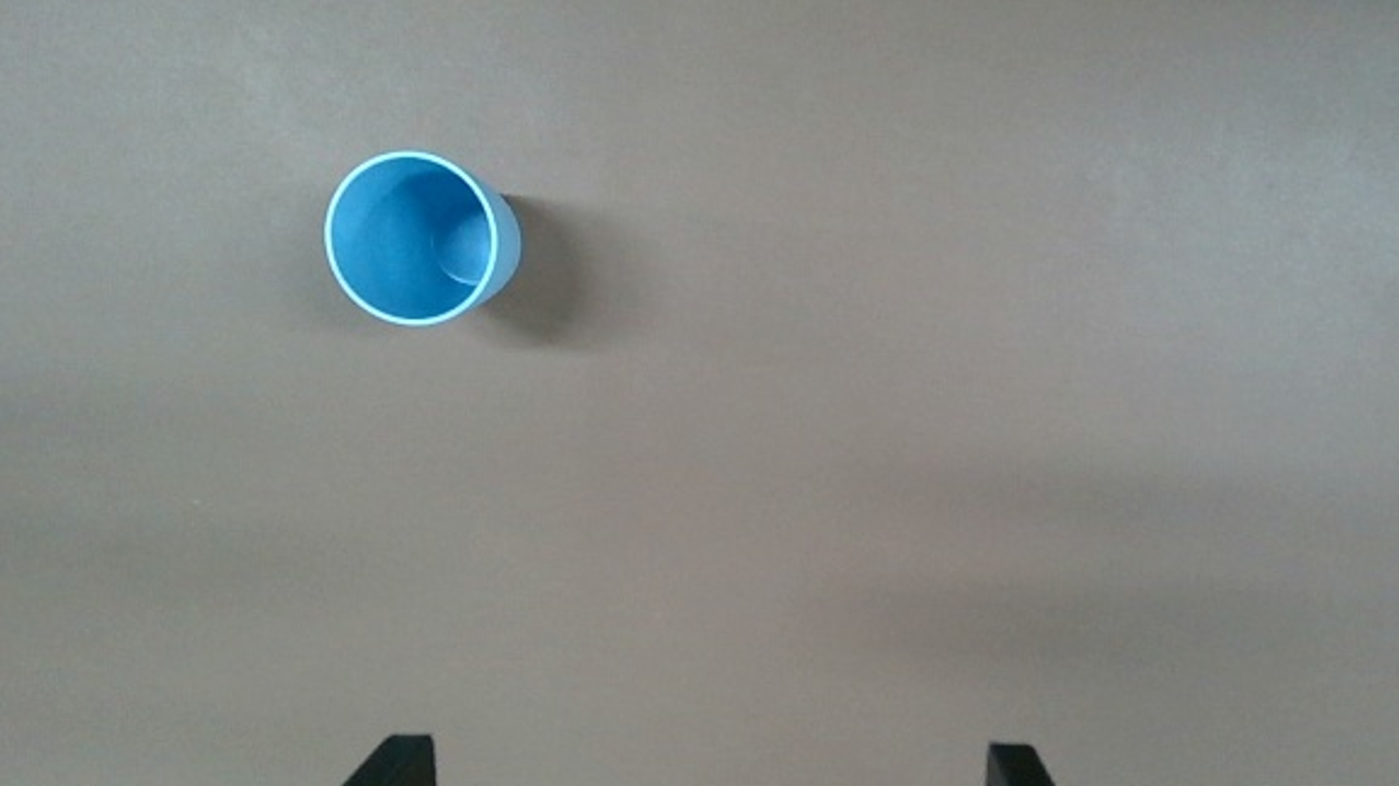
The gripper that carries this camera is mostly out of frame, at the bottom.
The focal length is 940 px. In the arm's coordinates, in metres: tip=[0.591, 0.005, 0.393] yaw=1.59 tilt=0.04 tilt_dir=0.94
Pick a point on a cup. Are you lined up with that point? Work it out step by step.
Cup: pixel (419, 240)
Spot straight below the gripper: (732, 425)
Offset right in the image ~ -0.171 m
Offset up in the image ~ 0.108 m
Image right, in the arm's axes = (cos(yaw), sin(yaw)) = (cos(1.59), sin(1.59)) = (-0.019, 1.000)
Image up, in the arm's axes = (-sin(yaw), cos(yaw)) = (-1.000, -0.019)
Move = offset right * image right + offset up * image up = -0.171 * (-0.019, 1.000) + 0.108 * (-1.000, -0.019) = (-0.105, -0.173) m
New position = tip + move = (0.591, 0.005) + (-0.105, -0.173) = (0.486, -0.168) m
Distance to move = sqrt((-0.105)**2 + (-0.173)**2) = 0.202 m
Lined up (within 0.02 m)? 0.202 >= 0.02, so no
